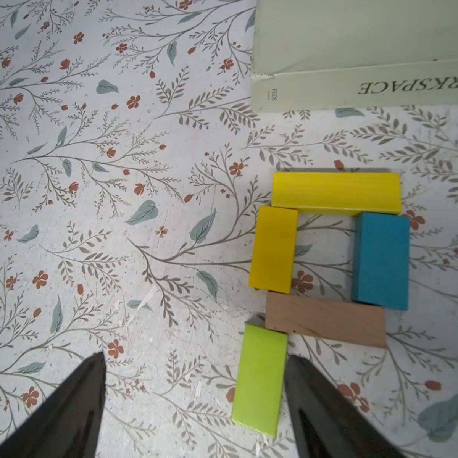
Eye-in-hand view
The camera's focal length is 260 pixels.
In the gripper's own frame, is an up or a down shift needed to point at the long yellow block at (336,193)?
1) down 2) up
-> 2
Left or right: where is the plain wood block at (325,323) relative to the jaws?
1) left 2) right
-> 2
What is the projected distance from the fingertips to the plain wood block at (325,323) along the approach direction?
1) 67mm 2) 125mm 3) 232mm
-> 1
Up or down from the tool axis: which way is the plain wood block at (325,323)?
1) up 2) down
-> 2
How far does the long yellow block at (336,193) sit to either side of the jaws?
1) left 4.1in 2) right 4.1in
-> 2
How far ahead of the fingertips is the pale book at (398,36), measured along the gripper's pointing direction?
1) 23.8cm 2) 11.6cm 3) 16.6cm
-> 3
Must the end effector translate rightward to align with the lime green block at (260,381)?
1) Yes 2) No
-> 1
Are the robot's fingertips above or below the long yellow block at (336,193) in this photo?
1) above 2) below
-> 2
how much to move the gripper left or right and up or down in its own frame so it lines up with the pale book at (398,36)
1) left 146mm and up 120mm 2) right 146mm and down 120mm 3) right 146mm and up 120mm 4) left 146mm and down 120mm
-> 3
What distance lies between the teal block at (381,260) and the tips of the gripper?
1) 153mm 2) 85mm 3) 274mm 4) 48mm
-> 1
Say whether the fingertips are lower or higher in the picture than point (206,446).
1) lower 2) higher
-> 2
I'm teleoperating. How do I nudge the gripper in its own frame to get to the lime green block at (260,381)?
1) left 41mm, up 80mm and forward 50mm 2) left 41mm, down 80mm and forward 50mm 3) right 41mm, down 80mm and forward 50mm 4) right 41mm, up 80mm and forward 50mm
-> 3
